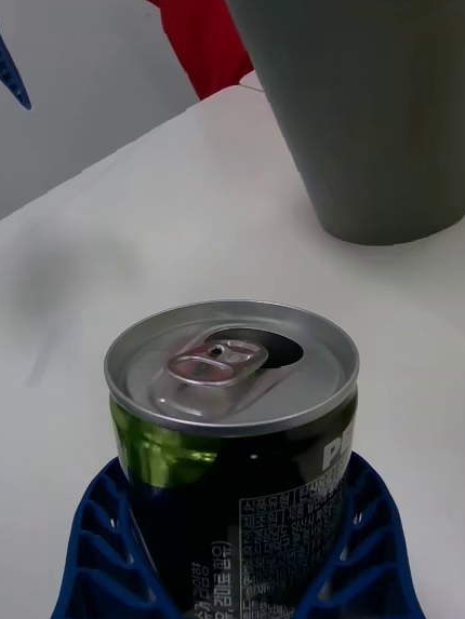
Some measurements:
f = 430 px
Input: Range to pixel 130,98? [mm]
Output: 1507 millimeters, roughly.
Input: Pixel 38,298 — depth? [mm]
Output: Around 545 millimeters.
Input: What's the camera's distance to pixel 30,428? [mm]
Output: Pixel 30,428 sits about 380 millimeters away.
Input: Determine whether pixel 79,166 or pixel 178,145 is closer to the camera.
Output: Pixel 178,145 is nearer.
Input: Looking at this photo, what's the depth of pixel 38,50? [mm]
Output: Depth: 1346 millimeters.
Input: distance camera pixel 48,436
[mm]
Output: It's about 364 millimeters away.
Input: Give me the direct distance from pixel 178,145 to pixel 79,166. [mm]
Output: Just about 947 millimeters.
